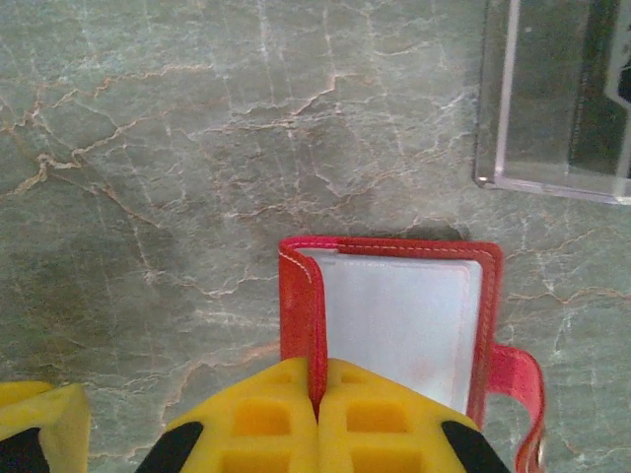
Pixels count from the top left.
1. What's the distance to the point at x=104, y=241 from the camera position? Round it. Tell me briefly.
From where the picture was taken, the point at x=104, y=241 is about 14 centimetres away.
2. If I'm looking through this camera, how far away is the point at x=110, y=355? Round it. Tell me briefly.
Relative to the camera, the point at x=110, y=355 sits at a depth of 16 centimetres.
3. Work out how far the card holder at x=394, y=305 is from the camera's viewpoint. Round it. Tell me briefly.
In this image, the depth of the card holder at x=394, y=305 is roughly 14 centimetres.
4. how far apart the point at x=87, y=194 and the card holder at x=394, y=305
Round it. Tell me briefly.
The straight-line distance between the point at x=87, y=194 and the card holder at x=394, y=305 is 12 centimetres.
5. What's the depth of the point at x=201, y=251 in this frame? Round it. Tell me briefly.
The distance between the lens and the point at x=201, y=251 is 15 centimetres.
6. Work out how far the point at x=87, y=194 is from the camera's viewpoint. Round it. Tell me briefly.
The point at x=87, y=194 has a depth from the camera of 14 centimetres.
7. What's the camera depth reading for the point at x=136, y=75? Round it. Tell me briefly.
The camera is separated from the point at x=136, y=75 by 13 centimetres.
